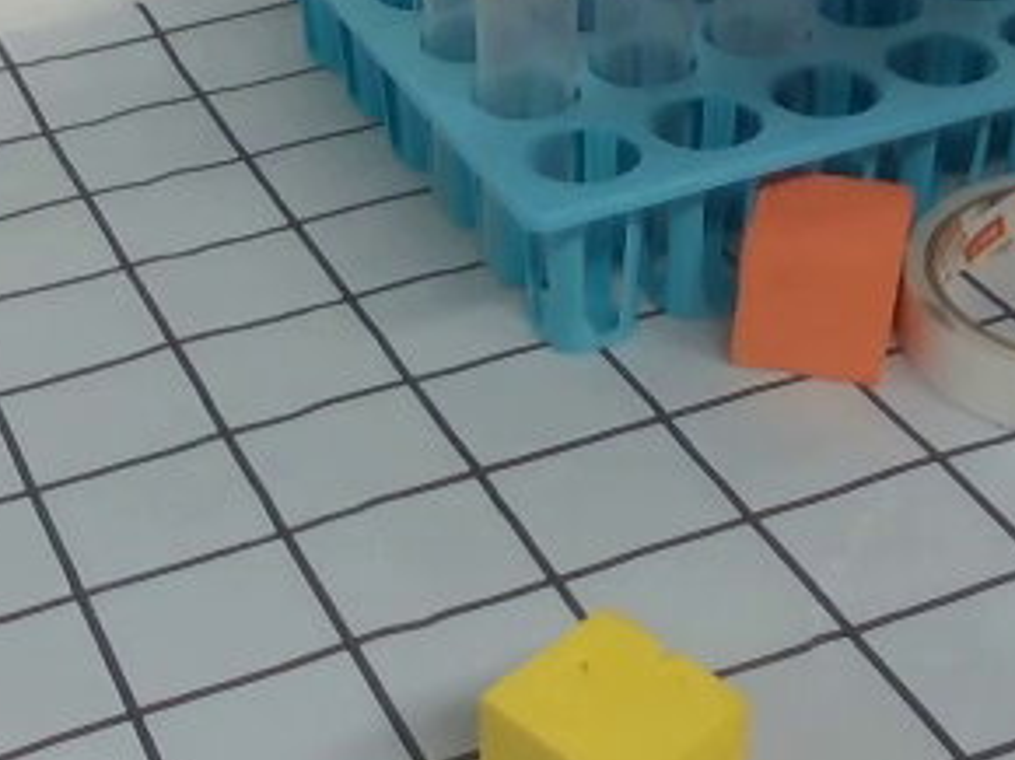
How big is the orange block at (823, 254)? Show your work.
Real span ≈ 4.7 cm
Edge pixels: (806, 371), (835, 177)
Span in pixels = √((835 − 806)² + (371 − 177)²) = 196 px
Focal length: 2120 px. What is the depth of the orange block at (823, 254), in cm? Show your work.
Distance from the camera = focal length × real span ÷ span in pixels = 2120 × 4.7 ÷ 196 = 50.8 cm
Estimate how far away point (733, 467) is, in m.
0.490
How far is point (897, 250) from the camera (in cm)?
49.4
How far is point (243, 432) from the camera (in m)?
0.510
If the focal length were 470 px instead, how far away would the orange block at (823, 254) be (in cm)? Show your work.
Distance from the camera = focal length × real span ÷ span in pixels = 470 × 4.7 ÷ 196 = 11.3 cm
